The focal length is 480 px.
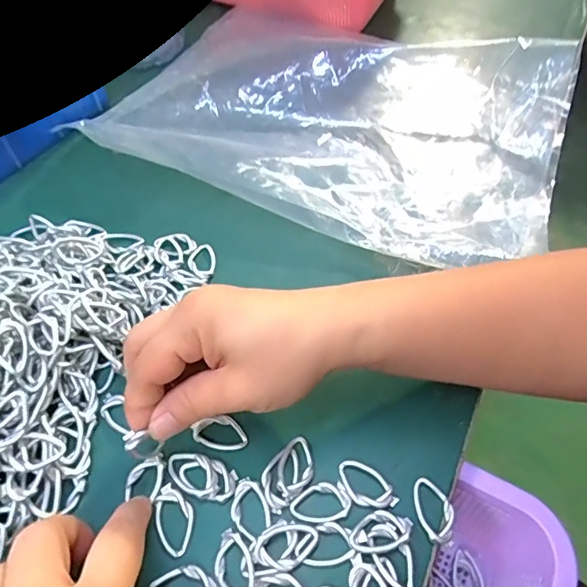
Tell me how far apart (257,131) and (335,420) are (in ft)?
0.90

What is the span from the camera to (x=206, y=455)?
0.917ft

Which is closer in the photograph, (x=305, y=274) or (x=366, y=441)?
(x=366, y=441)

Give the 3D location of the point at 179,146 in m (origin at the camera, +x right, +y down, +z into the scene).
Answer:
(-0.097, -0.125, 0.411)

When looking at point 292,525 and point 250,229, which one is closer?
point 292,525

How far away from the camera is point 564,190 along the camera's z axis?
137.8cm

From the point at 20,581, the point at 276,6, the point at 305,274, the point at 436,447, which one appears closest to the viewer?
the point at 20,581

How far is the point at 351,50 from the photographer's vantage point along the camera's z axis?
0.43m

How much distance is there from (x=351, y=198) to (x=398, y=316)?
0.18 meters

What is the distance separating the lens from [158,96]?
0.45 metres

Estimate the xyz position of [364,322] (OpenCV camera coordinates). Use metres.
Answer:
(0.033, 0.013, 0.229)

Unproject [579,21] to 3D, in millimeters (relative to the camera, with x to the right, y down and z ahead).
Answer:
(324, -307, 520)

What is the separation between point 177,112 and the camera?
1.469 ft

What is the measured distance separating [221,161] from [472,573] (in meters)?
0.35

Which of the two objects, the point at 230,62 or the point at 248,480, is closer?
the point at 248,480

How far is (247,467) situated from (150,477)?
52mm

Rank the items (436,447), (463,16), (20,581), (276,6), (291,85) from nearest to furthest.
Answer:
(20,581) → (436,447) → (291,85) → (276,6) → (463,16)

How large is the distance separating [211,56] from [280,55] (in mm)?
72

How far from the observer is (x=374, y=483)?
269 millimetres

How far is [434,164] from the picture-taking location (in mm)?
411

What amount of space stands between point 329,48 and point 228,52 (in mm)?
99

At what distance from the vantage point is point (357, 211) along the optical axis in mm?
376

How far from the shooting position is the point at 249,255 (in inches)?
14.17
